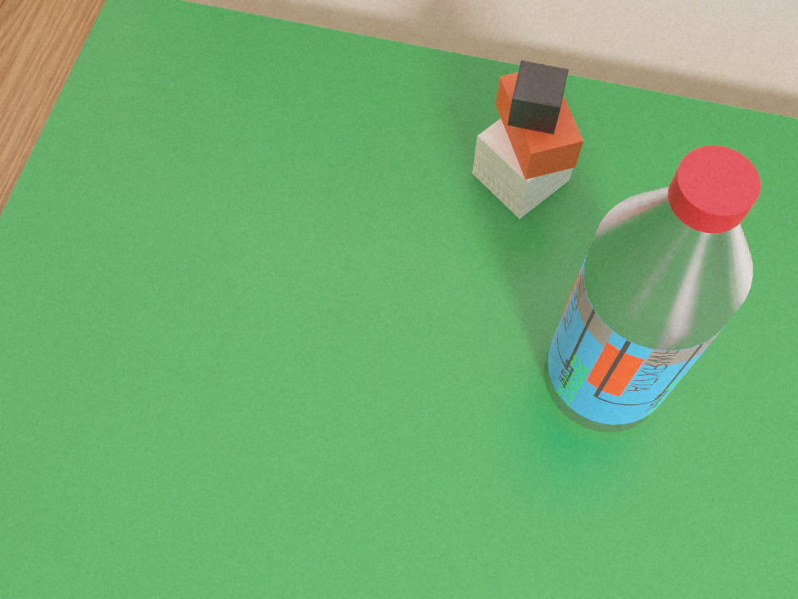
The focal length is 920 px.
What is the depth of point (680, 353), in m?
0.398
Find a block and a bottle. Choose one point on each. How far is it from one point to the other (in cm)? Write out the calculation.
Block: pixel (538, 96), depth ≈ 48.4 cm
Bottle: pixel (654, 292), depth ≈ 36.7 cm
Difference across the image ≈ 10.8 cm
Depth difference = 48.4 − 36.7 = 11.7 cm
Total distance = √(difference across the image² + depth difference²) = √(10.8² + 11.7²) = 15.9 cm
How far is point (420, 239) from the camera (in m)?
0.557
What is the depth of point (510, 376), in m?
0.520
